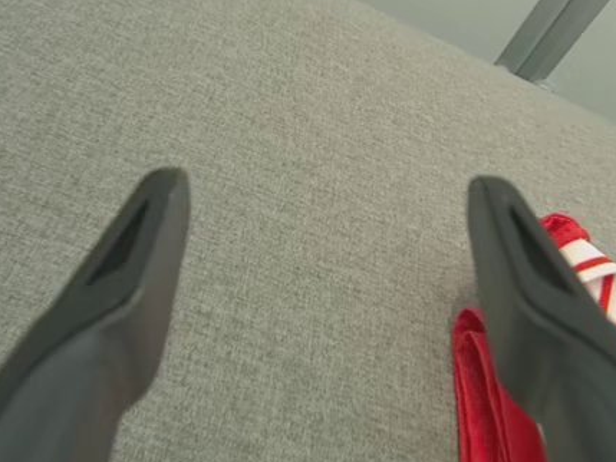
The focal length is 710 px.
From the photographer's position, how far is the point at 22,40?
26.7cm

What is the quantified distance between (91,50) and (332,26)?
0.506ft

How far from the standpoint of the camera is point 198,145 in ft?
0.882

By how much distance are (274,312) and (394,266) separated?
5.8 cm

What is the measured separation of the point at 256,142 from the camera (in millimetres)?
284

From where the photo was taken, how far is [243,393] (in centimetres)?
21.2

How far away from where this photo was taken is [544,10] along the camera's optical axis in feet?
2.466

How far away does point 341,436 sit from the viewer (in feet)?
0.710

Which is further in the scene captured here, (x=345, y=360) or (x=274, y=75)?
(x=274, y=75)

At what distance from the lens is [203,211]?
24.9 centimetres

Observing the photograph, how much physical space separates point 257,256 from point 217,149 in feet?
0.167

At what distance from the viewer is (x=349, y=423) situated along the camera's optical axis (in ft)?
0.722

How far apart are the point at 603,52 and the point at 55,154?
0.719 m

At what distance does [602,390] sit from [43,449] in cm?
5.9

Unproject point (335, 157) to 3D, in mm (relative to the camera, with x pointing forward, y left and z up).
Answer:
(300, -12, 31)

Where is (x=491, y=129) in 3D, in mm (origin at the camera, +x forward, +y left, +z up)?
(378, -99, 54)

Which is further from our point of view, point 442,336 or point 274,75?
point 274,75

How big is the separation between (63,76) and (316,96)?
115 millimetres

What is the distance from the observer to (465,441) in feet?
0.764

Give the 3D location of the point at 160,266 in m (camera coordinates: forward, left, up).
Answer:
(0.093, 0.019, -0.005)
